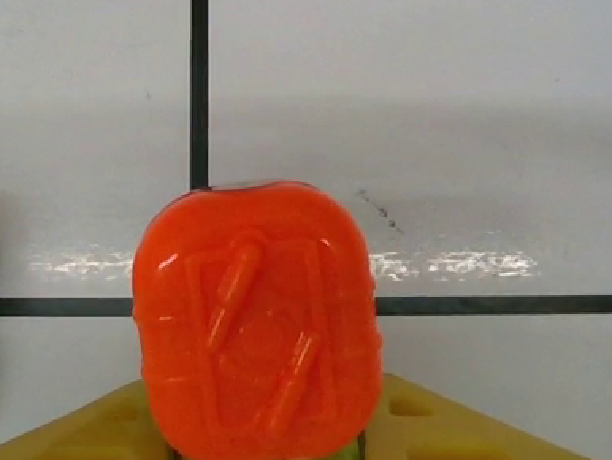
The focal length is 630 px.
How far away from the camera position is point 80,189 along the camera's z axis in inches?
5.18

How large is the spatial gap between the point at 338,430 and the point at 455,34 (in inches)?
3.88

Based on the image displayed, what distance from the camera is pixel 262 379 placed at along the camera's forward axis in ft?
0.219

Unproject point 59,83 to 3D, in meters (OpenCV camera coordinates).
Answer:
(-0.054, -0.032, 0.131)

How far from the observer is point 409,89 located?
137 mm

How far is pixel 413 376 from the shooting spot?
0.136m

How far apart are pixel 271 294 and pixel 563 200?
0.095m

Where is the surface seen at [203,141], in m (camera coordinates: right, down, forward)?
(-0.022, -0.019, 0.134)

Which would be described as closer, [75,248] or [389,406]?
[389,406]

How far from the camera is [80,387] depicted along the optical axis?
5.17 inches

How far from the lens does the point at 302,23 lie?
135 millimetres

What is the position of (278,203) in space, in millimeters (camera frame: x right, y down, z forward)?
(-3, -3, 67)

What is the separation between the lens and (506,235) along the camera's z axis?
0.453 feet

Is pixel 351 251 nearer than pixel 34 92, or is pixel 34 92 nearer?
pixel 351 251

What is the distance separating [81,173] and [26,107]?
1.9 cm

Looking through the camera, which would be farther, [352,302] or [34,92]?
[34,92]

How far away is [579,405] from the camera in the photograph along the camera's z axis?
0.139 meters

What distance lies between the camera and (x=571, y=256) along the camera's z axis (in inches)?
5.47

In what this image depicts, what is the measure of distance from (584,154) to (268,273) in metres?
0.100

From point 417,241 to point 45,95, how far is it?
87 millimetres

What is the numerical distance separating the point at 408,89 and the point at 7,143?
88mm
